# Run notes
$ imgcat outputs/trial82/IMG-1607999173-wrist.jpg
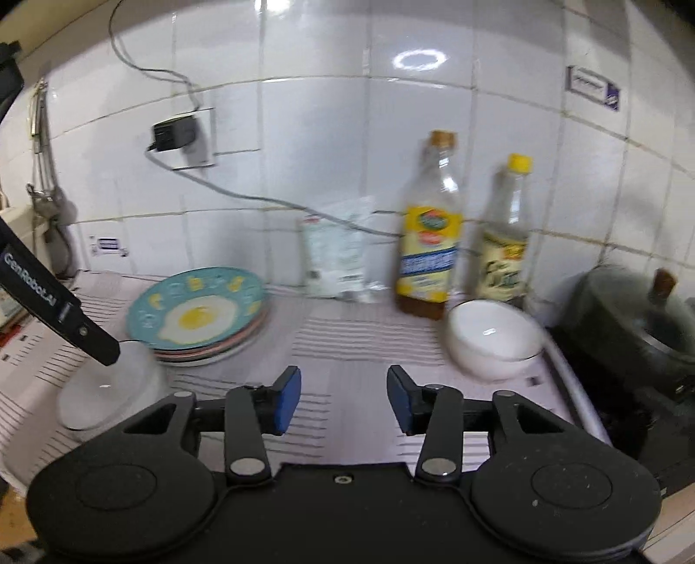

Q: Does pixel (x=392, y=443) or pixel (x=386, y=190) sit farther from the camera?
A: pixel (x=386, y=190)
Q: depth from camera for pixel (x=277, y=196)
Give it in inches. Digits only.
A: 18.2
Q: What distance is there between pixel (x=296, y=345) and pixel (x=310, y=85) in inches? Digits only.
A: 13.8
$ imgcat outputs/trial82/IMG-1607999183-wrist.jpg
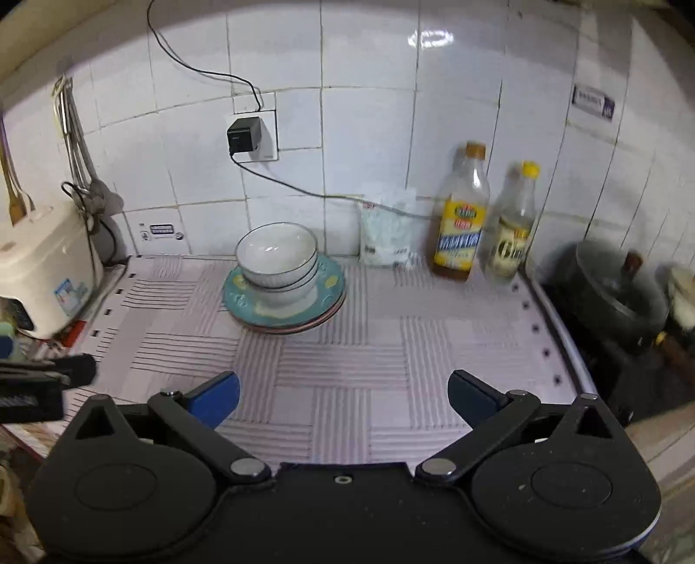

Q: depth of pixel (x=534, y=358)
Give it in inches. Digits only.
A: 18.2
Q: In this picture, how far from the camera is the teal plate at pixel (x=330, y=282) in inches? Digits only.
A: 21.1
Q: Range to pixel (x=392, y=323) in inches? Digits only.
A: 20.3
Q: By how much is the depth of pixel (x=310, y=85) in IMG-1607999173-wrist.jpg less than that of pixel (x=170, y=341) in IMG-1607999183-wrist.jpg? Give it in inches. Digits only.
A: 4.3
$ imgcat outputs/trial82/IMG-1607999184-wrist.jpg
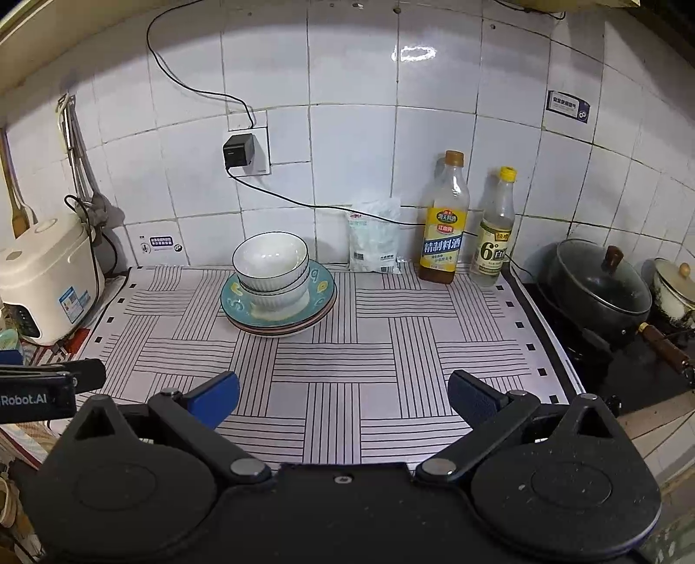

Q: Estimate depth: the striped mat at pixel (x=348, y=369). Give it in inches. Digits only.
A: 18.6
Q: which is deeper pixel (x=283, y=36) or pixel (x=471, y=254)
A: pixel (x=471, y=254)
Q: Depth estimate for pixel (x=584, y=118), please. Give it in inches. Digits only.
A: 17.9
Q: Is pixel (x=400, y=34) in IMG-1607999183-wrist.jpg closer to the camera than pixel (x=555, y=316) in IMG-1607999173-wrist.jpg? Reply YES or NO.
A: YES.
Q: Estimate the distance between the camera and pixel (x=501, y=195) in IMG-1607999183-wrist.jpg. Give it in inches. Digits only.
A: 21.8
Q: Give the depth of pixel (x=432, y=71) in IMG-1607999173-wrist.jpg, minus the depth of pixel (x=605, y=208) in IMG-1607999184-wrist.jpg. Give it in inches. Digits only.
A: -9.5
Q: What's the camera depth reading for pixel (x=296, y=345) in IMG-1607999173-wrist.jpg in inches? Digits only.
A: 15.8
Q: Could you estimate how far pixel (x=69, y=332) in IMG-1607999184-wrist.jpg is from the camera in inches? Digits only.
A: 19.4
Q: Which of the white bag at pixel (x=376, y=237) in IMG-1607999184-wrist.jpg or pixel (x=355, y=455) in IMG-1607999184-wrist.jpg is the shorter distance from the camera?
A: pixel (x=355, y=455) in IMG-1607999184-wrist.jpg
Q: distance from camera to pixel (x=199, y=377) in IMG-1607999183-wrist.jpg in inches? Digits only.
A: 17.0
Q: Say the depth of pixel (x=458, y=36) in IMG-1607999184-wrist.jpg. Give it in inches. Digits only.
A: 15.2
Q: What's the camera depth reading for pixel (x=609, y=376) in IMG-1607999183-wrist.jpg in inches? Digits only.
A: 19.1
